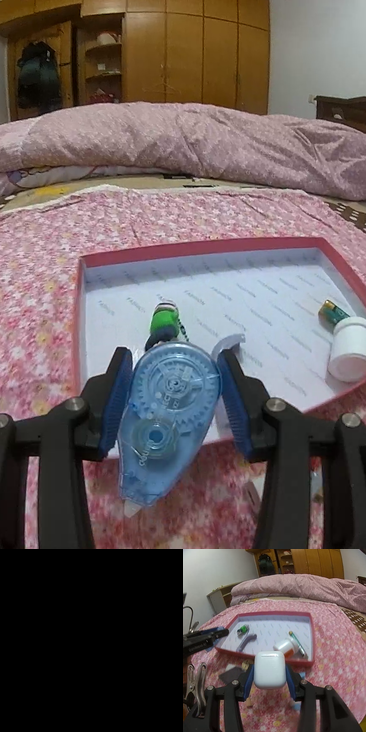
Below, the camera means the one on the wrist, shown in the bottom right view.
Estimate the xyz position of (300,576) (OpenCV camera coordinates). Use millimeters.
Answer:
(250, -602, 625)

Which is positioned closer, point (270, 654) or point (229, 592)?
point (270, 654)

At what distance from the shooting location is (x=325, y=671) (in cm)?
15.4

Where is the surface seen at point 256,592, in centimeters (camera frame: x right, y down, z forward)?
(-15.7, -44.5, 70.4)

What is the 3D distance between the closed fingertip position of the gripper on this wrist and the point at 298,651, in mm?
82

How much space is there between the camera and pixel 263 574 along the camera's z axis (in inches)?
99.21

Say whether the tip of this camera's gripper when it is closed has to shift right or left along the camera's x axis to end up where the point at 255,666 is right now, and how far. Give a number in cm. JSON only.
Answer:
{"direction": "left", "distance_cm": 1.9}

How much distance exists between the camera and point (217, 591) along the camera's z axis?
3.439 ft

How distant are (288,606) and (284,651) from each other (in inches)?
12.73

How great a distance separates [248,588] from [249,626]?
0.618 meters

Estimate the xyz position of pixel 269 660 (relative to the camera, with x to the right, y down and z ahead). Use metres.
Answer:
(-0.006, 0.026, 0.112)

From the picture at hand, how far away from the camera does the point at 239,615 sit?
32.2cm

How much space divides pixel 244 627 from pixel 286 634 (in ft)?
0.433

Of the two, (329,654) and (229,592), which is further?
(229,592)

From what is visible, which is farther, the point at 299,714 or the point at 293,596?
the point at 293,596

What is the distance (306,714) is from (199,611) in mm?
1728

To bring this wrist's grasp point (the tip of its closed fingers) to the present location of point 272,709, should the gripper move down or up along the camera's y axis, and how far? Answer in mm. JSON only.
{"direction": "down", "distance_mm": 86}

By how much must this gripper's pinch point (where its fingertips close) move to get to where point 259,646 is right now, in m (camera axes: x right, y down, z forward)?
(-0.036, -0.024, 0.100)

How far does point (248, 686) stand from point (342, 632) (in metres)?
0.296

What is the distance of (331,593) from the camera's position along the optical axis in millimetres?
455

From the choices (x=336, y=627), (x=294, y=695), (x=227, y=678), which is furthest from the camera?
(x=336, y=627)

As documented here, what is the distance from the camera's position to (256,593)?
715 millimetres

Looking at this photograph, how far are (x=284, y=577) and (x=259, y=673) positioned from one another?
794mm

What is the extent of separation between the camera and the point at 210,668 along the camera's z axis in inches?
7.97

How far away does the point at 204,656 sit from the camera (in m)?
0.237

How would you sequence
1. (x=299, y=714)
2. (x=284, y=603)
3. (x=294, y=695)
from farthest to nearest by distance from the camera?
(x=284, y=603)
(x=299, y=714)
(x=294, y=695)

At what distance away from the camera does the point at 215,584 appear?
1179mm
